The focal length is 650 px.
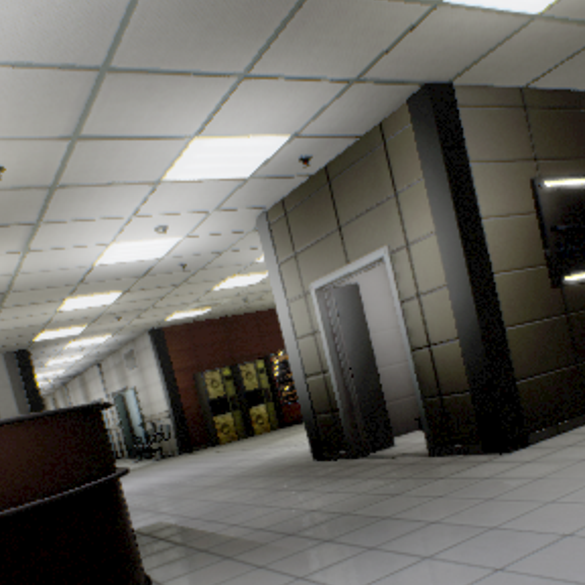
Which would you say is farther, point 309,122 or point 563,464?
point 309,122

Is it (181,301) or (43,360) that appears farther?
(43,360)

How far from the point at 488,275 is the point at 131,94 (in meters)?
3.25

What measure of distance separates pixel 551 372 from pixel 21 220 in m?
5.46

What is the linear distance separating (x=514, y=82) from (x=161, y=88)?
3.35 m

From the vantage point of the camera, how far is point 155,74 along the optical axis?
4.85 m

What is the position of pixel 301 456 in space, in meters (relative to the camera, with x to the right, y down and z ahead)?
(0.14, 2.47, 9.44)

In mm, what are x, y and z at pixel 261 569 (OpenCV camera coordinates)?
(-192, 1679, 3686)

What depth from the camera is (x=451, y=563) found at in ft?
9.76

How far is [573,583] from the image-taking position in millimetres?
2379

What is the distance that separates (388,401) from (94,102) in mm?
5627

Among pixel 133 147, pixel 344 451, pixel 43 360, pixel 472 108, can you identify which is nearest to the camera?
pixel 133 147

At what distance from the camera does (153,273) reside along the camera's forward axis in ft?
35.1

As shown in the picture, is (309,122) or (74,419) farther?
(309,122)

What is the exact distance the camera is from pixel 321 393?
8138 mm

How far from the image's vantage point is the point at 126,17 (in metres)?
4.20

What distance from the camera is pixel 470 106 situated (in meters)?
6.31

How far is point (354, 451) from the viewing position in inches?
300

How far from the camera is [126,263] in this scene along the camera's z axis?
31.7 ft

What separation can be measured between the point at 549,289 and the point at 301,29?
3.34 metres

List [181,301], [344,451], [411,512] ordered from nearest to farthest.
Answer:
[411,512] < [344,451] < [181,301]

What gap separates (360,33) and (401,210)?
194cm

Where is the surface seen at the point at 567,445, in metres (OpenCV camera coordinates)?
(2.36, 1.32, 5.32)
